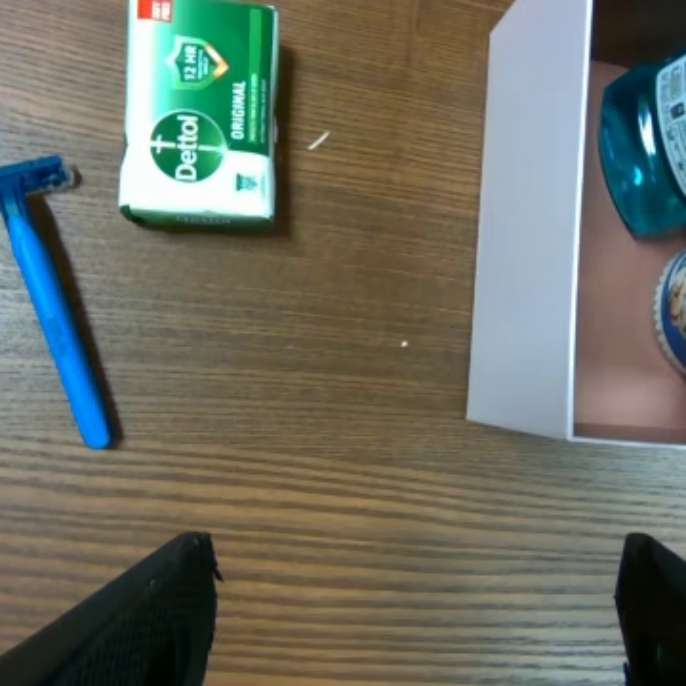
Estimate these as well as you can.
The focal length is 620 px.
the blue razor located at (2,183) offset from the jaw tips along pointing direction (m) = 0.16
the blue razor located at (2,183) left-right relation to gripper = left
